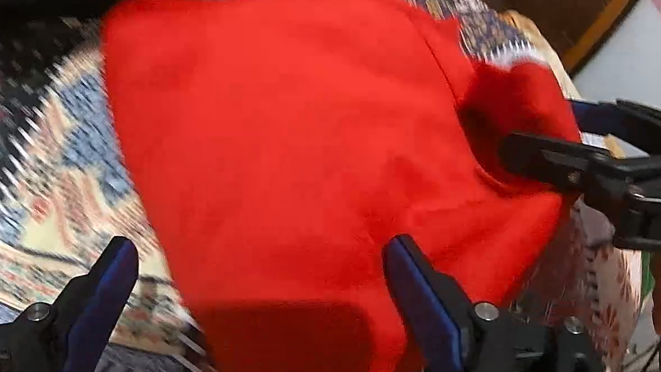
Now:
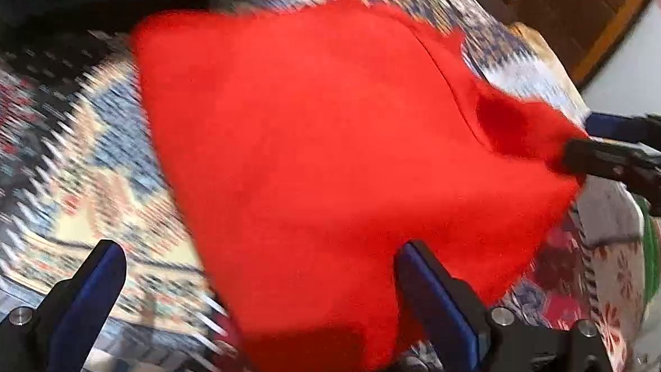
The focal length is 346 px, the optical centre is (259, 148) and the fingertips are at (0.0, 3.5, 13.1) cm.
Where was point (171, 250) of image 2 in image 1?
[144, 260]
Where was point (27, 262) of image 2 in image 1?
out of view
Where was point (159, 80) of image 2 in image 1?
[132, 70]
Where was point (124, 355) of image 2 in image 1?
out of view
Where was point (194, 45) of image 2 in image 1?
[171, 30]
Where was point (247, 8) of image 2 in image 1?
out of view
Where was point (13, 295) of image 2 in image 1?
out of view
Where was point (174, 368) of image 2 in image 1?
out of view
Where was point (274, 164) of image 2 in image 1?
[254, 164]
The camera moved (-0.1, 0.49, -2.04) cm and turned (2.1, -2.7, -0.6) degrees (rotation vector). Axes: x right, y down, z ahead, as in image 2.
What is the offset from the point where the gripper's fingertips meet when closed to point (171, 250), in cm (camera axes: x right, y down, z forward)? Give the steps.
Match in image 1: (144, 260)
Lens distortion: too large to triangulate
Depth by eye: about 17.6 cm
Right of the camera: about -4.7 cm
Down from the camera: about 5.5 cm
From the fingertips = (right, down, depth) - fingertips = (-4.7, 5.5, 17.6) - (0.0, 3.5, 13.1) = (-4.7, 2.0, 4.5) cm
If I closed now, would that point be between the fingertips? no
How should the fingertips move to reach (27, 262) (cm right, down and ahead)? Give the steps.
Match in image 1: out of view, so can't triangulate
Depth by eye: about 16.0 cm
Right of the camera: about -13.5 cm
Down from the camera: about 6.7 cm
From the fingertips = (right, down, depth) - fingertips = (-13.5, 6.7, 16.0) - (0.0, 3.5, 13.1) = (-13.5, 3.2, 2.9) cm
If I closed now, would that point be between the fingertips? no
